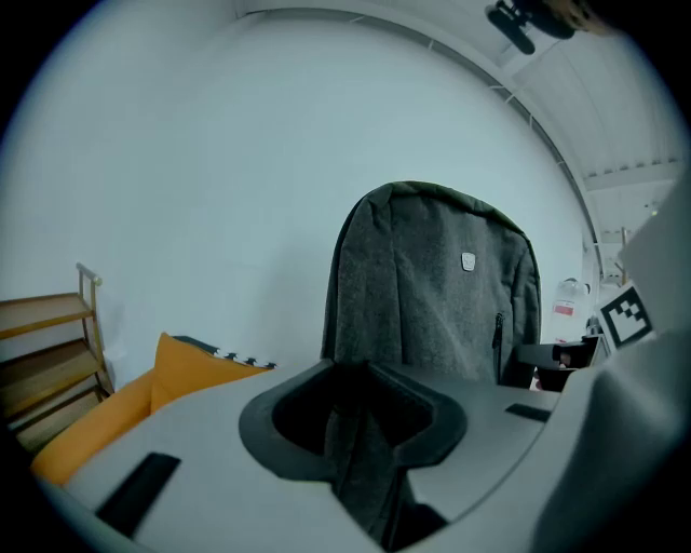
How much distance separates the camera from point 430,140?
52.0 centimetres

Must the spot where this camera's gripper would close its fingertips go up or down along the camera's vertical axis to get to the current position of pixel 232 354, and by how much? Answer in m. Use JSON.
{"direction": "down", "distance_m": 0.189}

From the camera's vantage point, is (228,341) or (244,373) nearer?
(244,373)

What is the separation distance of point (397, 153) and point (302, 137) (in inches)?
13.85

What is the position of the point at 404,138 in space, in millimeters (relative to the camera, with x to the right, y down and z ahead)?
(222, -549, 507)

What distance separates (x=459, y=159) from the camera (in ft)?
1.78

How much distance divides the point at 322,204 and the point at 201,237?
0.43 metres

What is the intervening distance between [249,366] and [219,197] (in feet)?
1.82

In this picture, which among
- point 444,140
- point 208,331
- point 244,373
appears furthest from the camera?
point 444,140

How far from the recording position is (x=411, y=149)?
1.681 ft

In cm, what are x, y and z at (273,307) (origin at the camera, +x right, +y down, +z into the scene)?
(-22.9, 9.0, 47.4)

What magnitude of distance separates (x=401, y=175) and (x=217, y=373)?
0.83m

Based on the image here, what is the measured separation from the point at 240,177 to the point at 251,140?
0.16m

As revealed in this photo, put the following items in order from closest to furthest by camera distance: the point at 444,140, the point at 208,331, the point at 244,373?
the point at 244,373 → the point at 208,331 → the point at 444,140

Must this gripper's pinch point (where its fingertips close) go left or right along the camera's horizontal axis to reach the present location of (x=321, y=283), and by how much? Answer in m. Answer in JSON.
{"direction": "left", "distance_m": 0.090}

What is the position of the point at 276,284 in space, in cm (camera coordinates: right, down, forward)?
(-21.7, 2.0, 47.6)

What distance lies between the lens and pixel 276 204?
469 mm

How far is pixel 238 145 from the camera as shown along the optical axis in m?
0.44

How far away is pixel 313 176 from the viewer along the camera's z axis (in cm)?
48.0

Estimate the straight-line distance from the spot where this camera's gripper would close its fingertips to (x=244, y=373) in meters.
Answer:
0.42

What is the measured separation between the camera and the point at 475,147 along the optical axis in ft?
1.82

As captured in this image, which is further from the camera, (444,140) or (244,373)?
(444,140)

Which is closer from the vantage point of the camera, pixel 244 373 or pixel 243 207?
pixel 244 373

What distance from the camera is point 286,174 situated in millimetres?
469

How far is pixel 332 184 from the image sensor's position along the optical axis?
48.8 centimetres

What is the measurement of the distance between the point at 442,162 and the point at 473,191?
0.19m

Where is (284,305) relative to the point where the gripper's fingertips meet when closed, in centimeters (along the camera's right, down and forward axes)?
(-20.3, 3.0, 37.0)
